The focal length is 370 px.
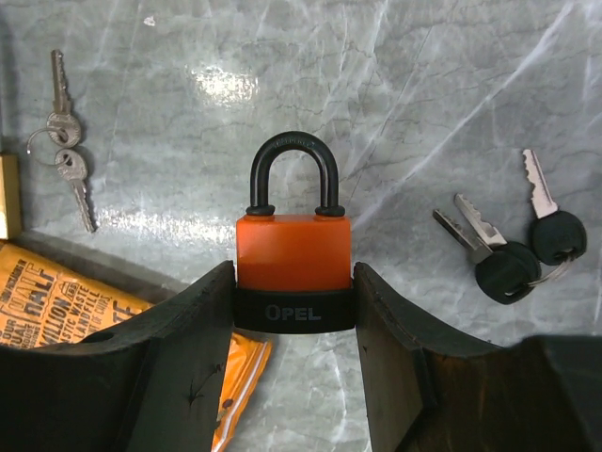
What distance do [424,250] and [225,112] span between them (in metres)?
0.115

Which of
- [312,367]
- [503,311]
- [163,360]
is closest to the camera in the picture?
[163,360]

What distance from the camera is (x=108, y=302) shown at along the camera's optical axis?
0.185m

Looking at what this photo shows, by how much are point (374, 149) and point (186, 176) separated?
0.092 m

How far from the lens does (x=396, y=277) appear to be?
184 mm

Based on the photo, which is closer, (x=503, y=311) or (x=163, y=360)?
(x=163, y=360)

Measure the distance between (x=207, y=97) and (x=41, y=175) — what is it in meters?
0.103

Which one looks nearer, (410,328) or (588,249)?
(410,328)

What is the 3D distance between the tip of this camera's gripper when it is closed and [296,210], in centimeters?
4.0

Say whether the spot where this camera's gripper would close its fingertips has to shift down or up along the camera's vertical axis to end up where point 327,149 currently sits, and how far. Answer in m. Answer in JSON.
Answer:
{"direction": "up", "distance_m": 0.045}

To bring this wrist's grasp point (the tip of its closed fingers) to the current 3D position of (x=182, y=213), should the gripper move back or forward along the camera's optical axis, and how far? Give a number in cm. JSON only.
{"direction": "forward", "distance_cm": 4.0}

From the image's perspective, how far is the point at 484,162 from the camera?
162 millimetres

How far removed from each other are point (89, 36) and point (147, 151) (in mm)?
56

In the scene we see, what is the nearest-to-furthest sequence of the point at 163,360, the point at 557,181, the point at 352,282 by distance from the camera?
the point at 163,360 < the point at 352,282 < the point at 557,181

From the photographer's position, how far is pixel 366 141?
0.167m

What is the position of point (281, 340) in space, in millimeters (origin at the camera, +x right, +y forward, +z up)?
(-14, 204, -64)

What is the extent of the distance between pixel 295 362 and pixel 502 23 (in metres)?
0.189

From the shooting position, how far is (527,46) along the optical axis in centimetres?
14.7

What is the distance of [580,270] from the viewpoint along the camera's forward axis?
171 millimetres

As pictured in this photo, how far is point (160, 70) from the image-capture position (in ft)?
0.555

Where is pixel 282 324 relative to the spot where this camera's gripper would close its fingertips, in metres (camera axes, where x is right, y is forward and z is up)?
(-0.003, -0.022, -0.016)

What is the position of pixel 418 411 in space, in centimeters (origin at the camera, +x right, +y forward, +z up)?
(1.8, 5.9, -3.0)

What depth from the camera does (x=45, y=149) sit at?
18.9 cm

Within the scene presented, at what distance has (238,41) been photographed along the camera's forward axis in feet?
0.528

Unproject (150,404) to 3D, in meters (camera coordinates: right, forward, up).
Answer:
(-0.028, 0.065, -0.032)

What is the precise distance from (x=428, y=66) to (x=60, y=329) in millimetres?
216

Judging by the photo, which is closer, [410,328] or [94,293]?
[410,328]
